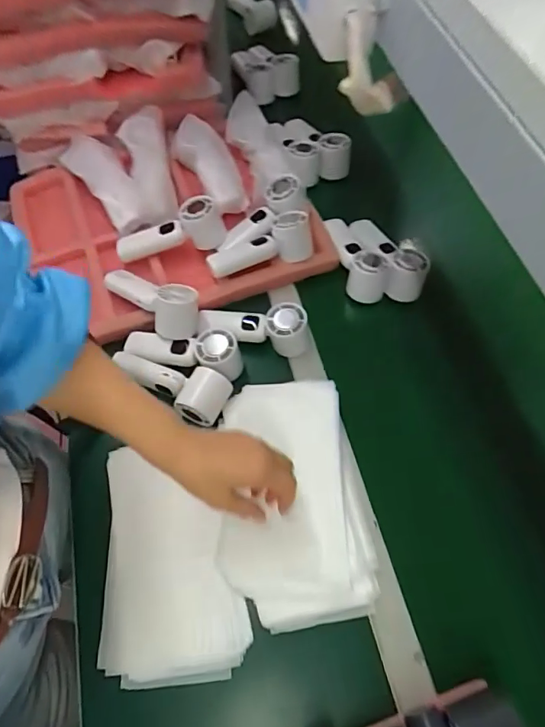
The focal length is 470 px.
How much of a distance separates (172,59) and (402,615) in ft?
2.638

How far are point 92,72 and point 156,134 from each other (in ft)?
0.409

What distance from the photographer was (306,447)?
575mm

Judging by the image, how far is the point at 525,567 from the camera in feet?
1.786

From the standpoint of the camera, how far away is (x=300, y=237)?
2.239ft

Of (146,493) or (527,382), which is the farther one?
(527,382)

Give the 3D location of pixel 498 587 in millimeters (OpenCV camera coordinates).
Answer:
(263, 261, 549)

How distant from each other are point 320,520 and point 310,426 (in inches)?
4.37

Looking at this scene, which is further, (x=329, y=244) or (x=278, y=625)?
(x=329, y=244)

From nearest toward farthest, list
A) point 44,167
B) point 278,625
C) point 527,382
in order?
point 278,625, point 44,167, point 527,382

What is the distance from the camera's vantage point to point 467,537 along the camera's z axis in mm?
564

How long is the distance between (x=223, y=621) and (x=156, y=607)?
7.4 centimetres

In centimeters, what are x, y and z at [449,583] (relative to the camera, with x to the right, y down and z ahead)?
(21.0, 26.1, 55.8)

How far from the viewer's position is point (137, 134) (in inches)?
28.79

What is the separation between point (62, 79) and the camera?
2.269 feet

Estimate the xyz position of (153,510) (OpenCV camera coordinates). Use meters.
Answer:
(-0.140, 0.173, 0.555)

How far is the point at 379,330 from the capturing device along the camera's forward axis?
715 millimetres

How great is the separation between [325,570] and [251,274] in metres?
0.397

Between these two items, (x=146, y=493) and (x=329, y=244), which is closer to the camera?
(x=146, y=493)

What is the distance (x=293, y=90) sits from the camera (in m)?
0.953

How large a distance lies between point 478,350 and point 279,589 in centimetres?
43.2

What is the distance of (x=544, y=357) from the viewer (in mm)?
1149

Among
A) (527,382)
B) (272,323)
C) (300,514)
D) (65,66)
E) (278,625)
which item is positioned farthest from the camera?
(527,382)
